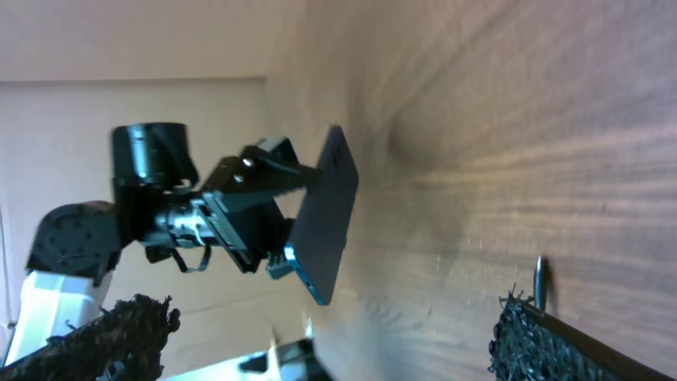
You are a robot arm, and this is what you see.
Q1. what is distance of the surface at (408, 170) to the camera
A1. 34.8 centimeters

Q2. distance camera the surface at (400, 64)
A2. 32.7 centimeters

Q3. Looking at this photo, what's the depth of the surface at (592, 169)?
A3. 18.4 centimeters

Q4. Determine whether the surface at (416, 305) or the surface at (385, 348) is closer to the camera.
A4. The surface at (416, 305)

